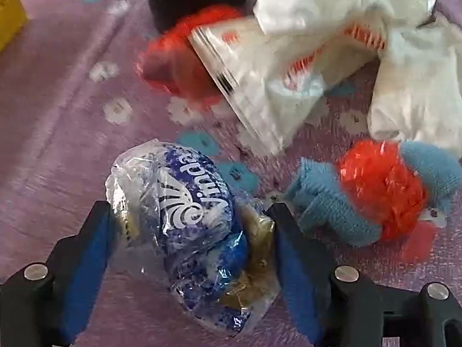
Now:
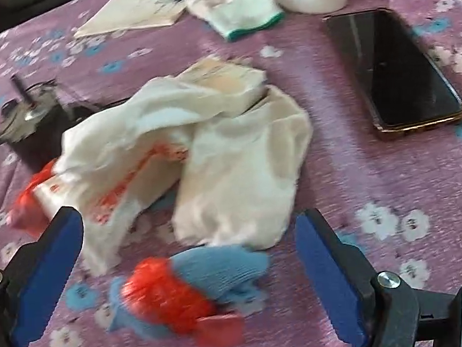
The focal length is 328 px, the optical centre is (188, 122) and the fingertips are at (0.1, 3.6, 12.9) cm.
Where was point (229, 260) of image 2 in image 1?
[446, 163]
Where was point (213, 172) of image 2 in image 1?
[419, 71]
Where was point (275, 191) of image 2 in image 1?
out of view
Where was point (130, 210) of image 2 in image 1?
[315, 87]
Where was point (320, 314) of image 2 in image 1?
out of view
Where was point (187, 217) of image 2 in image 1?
[394, 108]
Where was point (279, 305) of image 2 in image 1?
[458, 226]
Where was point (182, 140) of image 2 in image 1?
[381, 30]
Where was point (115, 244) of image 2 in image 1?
[299, 120]
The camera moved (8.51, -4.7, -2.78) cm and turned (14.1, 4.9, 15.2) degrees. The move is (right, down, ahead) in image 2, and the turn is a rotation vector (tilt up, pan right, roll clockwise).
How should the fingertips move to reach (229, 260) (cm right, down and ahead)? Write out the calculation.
In image 1: (446, 163)
Lens distortion: too large to triangulate
Depth by eye ≈ 13.7 cm
Right of the camera ≈ 1.8 cm
Down from the camera ≈ 6.2 cm
Offset = (right, down, depth) - fingertips = (1.8, 6.2, 13.7) - (0.1, 3.6, 12.9) = (1.7, 2.6, 0.8) cm
Is that point where the fingertips would close? no
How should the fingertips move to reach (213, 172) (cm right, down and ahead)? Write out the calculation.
In image 1: (419, 71)
Lens distortion: too large to triangulate
Depth by eye ≈ 17.8 cm
Right of the camera = (x - centre x) * depth / focal length = (213 - 188) * 17.8 / 328 = 1.4 cm
Down from the camera = (y - centre y) * depth / focal length = (172 - 122) * 17.8 / 328 = 2.7 cm
Offset = (right, down, depth) - fingertips = (1.4, 2.7, 17.8) - (0.1, 3.6, 12.9) = (1.3, -0.9, 4.9) cm
Is that point where the fingertips would close? no
